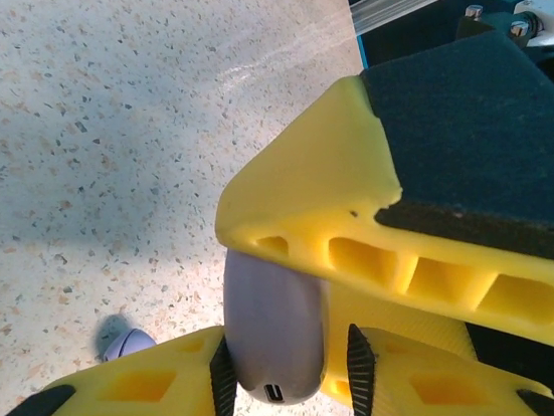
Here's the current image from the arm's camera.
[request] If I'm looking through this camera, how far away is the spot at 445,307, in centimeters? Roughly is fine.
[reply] 6 centimeters
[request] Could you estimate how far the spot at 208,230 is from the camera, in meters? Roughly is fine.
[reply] 0.20 meters
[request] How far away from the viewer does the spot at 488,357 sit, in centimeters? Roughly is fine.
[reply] 10 centimeters
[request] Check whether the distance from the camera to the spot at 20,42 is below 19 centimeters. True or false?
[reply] true
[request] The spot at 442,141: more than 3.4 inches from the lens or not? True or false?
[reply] false
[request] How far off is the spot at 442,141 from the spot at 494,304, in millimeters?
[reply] 27 millimeters
